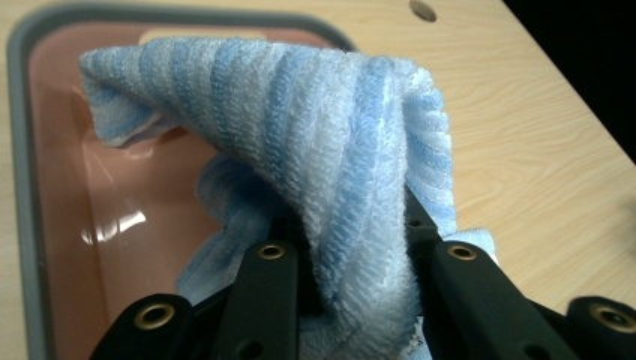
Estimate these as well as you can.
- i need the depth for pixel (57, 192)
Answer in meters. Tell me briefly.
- The photo places pixel (57, 192) at a depth of 0.166 meters.
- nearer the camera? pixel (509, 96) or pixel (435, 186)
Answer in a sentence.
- Looking at pixel (509, 96) and pixel (435, 186), the camera sits closer to pixel (435, 186).
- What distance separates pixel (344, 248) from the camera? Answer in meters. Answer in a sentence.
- The estimated depth of pixel (344, 248) from the camera is 0.074 meters.
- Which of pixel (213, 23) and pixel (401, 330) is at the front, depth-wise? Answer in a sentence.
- For pixel (213, 23) versus pixel (401, 330), closer to the camera is pixel (401, 330).
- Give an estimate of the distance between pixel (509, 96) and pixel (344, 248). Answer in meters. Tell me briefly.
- The distance of pixel (509, 96) from pixel (344, 248) is about 0.498 meters.
